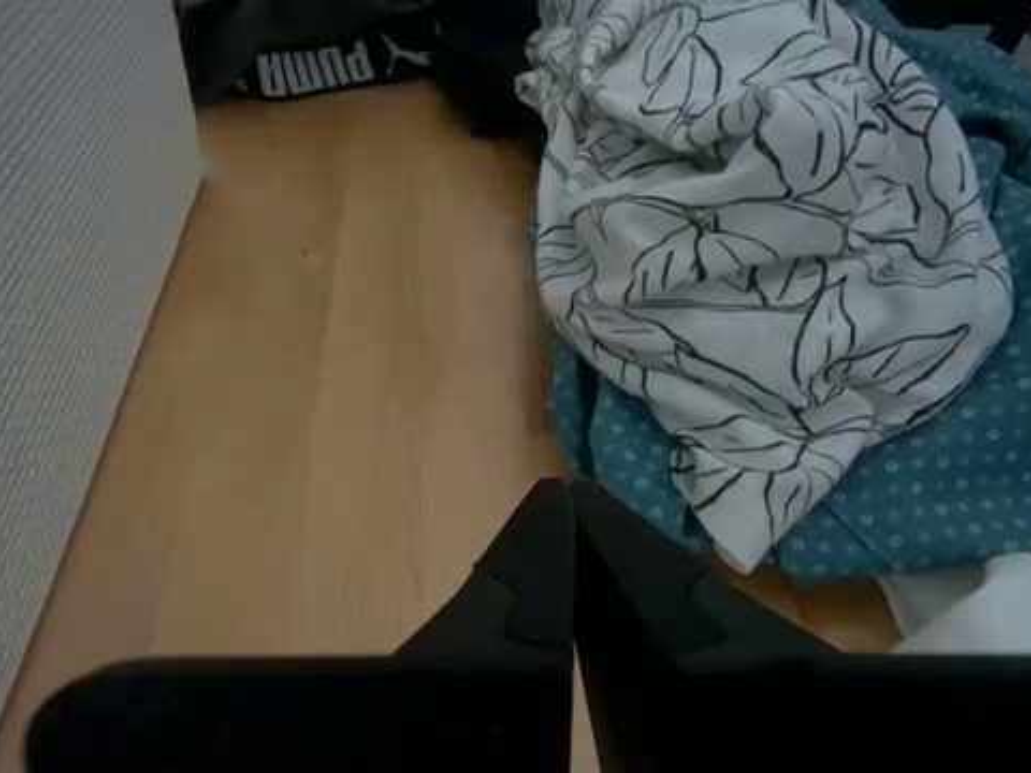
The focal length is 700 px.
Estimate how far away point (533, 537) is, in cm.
8.3
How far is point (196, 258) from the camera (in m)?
0.300
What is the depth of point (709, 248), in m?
0.222
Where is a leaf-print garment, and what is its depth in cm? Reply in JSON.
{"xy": [774, 271], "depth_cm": 22.4}
